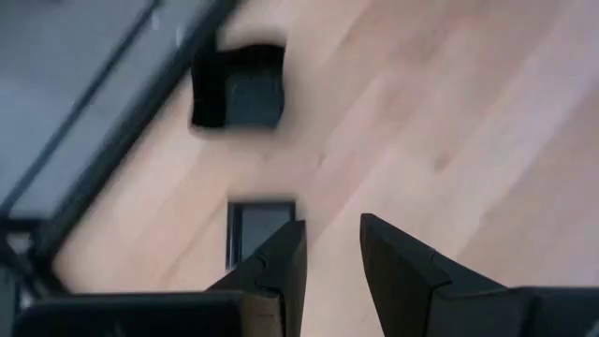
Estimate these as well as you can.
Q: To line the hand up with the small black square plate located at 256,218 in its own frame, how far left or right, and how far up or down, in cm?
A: left by 5.1 cm / down by 7.6 cm
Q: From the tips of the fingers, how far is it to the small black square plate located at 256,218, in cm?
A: 16.9 cm
